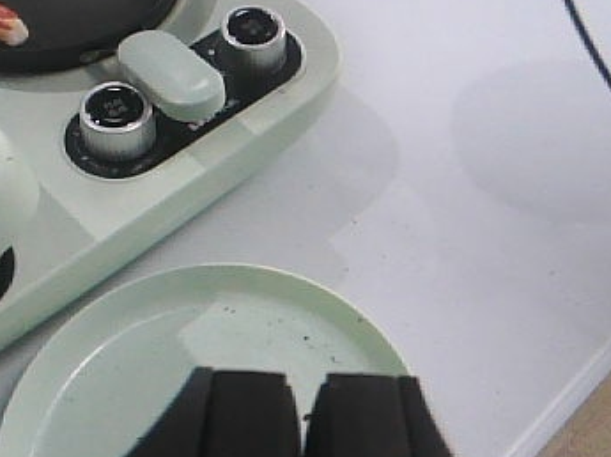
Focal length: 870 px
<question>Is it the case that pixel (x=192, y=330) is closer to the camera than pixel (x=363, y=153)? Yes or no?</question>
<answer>yes</answer>
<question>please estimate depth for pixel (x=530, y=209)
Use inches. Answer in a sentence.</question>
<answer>It's 18.9 in away.</answer>
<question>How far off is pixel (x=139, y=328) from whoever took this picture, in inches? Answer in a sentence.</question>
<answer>Pixel (x=139, y=328) sits about 16.4 in away.</answer>
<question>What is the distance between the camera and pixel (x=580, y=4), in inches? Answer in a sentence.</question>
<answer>I'd estimate 22.7 in.</answer>
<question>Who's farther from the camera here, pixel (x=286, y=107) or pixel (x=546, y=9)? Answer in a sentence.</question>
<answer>Pixel (x=546, y=9) is further.</answer>
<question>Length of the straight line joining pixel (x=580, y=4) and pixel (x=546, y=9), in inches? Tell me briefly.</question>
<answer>Looks like 1.0 in.</answer>
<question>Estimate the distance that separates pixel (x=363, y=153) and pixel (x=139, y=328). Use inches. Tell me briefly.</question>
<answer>About 6.5 in apart.</answer>
